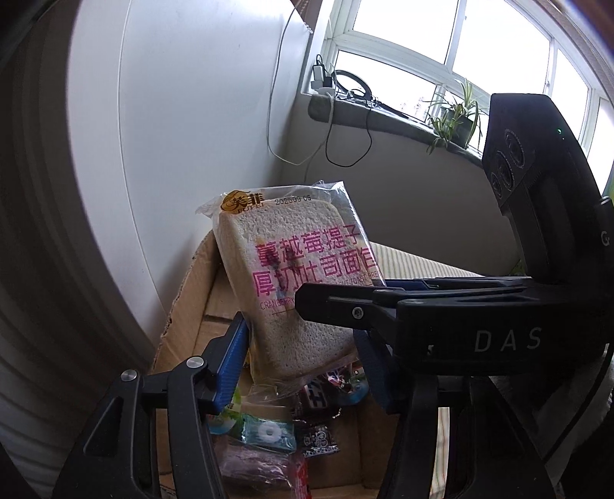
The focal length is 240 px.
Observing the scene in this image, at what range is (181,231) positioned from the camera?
0.206m

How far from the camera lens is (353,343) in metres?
0.116

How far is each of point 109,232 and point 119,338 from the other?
158 millimetres

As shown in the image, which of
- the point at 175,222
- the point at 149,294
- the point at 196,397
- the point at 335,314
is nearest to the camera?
the point at 196,397

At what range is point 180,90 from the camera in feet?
0.413

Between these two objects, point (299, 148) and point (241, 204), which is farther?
point (299, 148)

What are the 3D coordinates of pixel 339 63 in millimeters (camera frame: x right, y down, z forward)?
(211, -1079, 996)

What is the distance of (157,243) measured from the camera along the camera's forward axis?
0.166 m

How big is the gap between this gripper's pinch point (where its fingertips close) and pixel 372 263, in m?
0.051

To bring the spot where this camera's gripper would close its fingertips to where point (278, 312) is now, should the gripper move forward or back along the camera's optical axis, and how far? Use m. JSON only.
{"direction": "back", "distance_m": 0.020}

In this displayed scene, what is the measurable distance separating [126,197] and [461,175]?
81.4 cm

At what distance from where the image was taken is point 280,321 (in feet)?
0.356

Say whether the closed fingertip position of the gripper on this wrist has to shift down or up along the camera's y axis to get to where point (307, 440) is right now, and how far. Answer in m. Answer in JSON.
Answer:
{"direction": "down", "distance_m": 0.103}

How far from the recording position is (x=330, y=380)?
167mm

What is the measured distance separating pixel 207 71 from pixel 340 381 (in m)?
0.285

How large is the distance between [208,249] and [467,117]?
0.785m

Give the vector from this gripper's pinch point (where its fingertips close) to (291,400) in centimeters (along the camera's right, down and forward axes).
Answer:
(-0.8, 8.1, 3.2)

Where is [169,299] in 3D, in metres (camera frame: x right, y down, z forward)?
(-0.129, 0.043, 0.202)

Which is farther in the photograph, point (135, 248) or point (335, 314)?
point (135, 248)

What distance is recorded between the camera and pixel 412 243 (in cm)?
77.5

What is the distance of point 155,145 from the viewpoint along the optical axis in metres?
0.127

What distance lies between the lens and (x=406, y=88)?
101.1cm

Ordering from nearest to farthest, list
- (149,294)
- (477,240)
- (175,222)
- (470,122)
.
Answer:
(149,294) < (175,222) < (470,122) < (477,240)

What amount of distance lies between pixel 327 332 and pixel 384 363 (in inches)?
1.61

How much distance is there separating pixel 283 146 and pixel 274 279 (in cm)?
57.4

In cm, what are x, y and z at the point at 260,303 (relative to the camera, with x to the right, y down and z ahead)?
(-2.0, 2.3, 11.1)

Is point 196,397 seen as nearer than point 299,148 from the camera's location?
Yes
